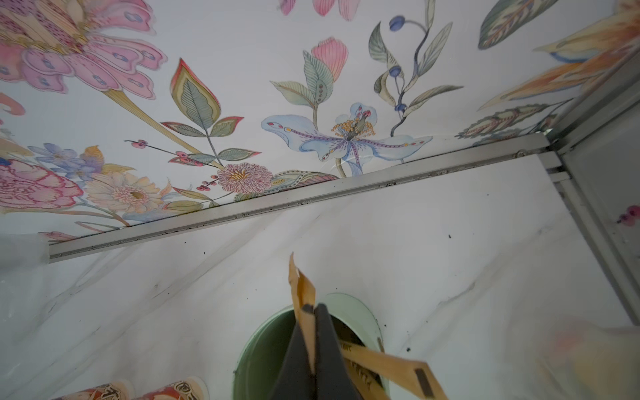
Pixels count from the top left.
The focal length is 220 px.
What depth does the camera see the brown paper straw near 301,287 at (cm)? 10.7 centimetres
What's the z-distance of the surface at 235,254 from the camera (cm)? 35.9 centimetres
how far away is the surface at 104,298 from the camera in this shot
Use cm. 39.8 centimetres
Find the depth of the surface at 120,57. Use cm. 18.1 centimetres
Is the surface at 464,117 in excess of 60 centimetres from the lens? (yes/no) no
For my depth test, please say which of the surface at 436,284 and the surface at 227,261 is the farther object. the surface at 227,261
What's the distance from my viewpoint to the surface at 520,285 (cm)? 25.3 centimetres
